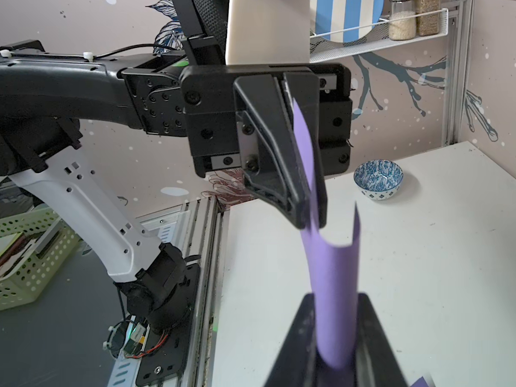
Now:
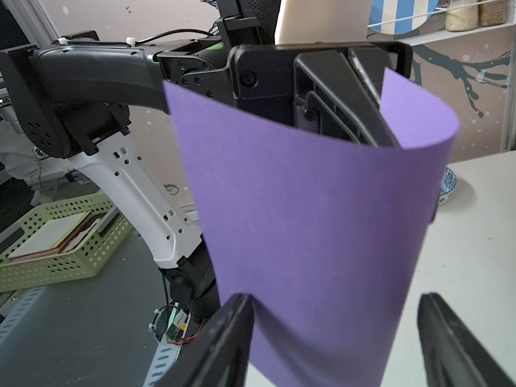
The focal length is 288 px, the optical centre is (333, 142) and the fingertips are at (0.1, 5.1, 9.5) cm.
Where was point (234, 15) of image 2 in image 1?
[198, 34]
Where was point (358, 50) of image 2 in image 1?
[290, 75]
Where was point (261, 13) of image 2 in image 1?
[219, 34]
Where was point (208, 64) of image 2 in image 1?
[176, 82]
